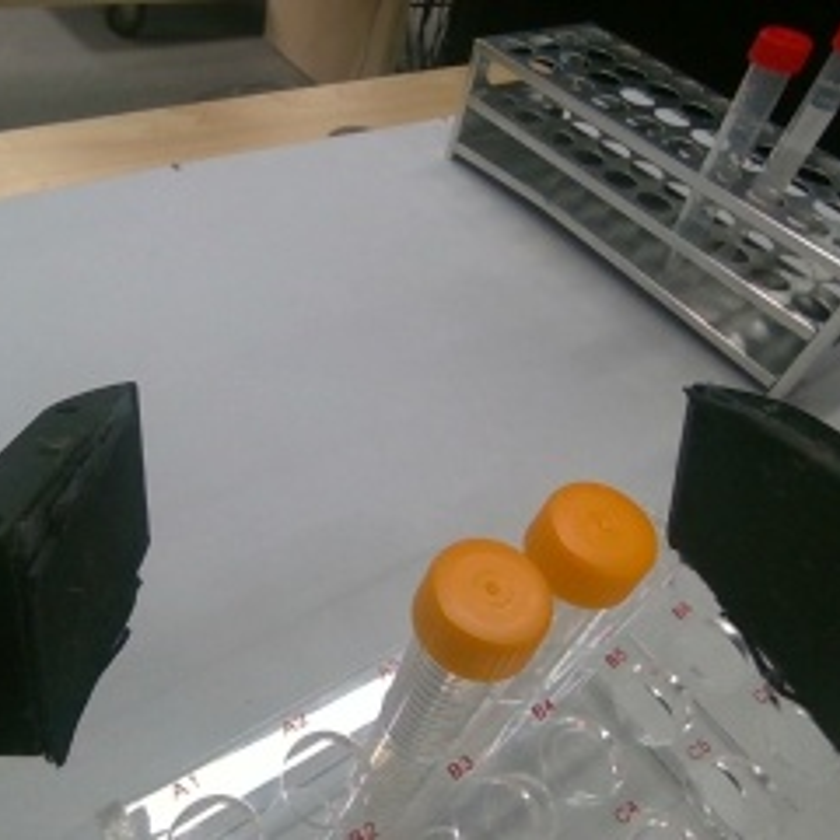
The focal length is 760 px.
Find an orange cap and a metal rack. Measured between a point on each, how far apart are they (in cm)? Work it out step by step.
Orange cap: at (484, 600), depth ≈ 12.0 cm
Metal rack: at (789, 278), depth ≈ 34.0 cm
Difference across the image ≈ 20.4 cm
Depth difference = 34.0 - 12.0 = 22.0 cm
Total distance = √(difference across the image² + depth difference²) = √(20.4² + 22.0²) = 30.0 cm
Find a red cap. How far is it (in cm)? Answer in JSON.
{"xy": [782, 47], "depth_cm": 30.6}
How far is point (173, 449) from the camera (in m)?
0.285
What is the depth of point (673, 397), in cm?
35.3
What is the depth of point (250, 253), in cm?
37.7
